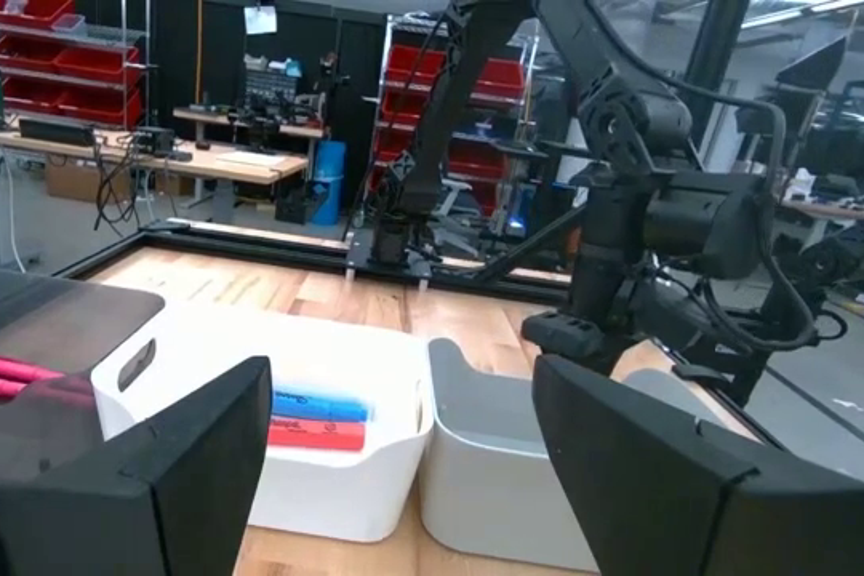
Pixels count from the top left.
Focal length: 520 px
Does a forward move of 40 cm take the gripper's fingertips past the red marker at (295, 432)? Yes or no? yes
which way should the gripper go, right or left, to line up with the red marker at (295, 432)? left
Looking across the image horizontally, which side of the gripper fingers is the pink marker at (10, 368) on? left
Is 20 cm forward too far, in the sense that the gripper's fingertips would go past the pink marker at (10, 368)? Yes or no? no
